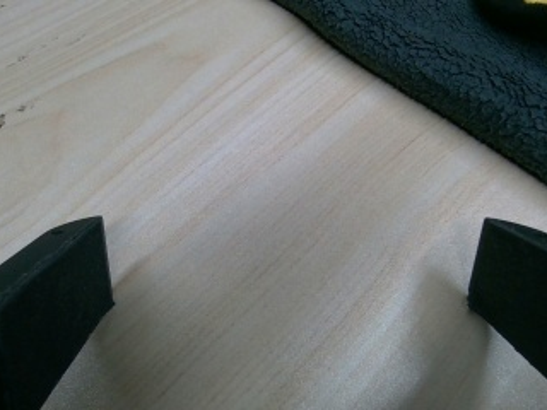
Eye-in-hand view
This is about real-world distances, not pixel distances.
the spot at (394, 262) → the spot at (470, 359) length: 2.9 centimeters
the spot at (470, 359) camera depth: 9.3 centimeters
the spot at (170, 219) distance from viewpoint: 10.6 centimeters
